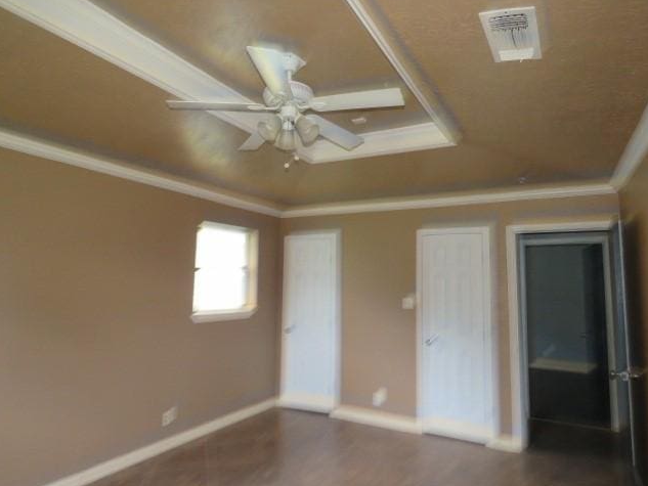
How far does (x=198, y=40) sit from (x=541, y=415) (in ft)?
17.4

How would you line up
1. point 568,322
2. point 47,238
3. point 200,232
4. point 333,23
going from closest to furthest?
1. point 333,23
2. point 47,238
3. point 200,232
4. point 568,322

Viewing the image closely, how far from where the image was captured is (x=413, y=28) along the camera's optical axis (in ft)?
5.74

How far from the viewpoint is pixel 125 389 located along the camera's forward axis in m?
3.51

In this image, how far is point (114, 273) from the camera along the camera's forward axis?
3.47 meters

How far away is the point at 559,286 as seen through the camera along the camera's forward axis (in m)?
6.28

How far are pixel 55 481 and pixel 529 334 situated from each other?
598 cm

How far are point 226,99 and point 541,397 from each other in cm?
530

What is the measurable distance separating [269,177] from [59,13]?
242cm

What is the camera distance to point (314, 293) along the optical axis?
17.0ft

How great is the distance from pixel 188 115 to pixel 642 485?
4.16 meters

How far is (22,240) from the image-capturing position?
2.91 metres

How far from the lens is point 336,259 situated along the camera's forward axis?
5.06 metres

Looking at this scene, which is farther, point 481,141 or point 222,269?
point 222,269

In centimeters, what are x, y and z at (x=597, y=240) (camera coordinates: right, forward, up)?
(300, 472, 2)

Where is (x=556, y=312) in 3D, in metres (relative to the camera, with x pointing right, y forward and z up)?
(3.41, 6.31, -1.02)

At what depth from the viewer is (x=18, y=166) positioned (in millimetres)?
2903

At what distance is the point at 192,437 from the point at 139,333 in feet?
3.94

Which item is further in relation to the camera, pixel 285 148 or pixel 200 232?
pixel 200 232

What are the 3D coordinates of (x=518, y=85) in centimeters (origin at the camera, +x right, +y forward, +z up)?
(101, 224, 82)

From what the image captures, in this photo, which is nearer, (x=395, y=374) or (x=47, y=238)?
(x=47, y=238)

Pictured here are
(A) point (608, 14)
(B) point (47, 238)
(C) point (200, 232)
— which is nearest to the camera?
(A) point (608, 14)

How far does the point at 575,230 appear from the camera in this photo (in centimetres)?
397
